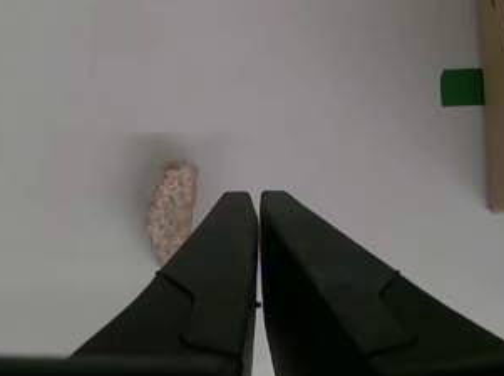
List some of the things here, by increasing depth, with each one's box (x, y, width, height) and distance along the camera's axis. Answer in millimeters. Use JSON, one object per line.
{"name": "brown crinkled object", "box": [147, 162, 51, 104], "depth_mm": 391}
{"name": "green block", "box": [440, 69, 46, 38], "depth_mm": 444}

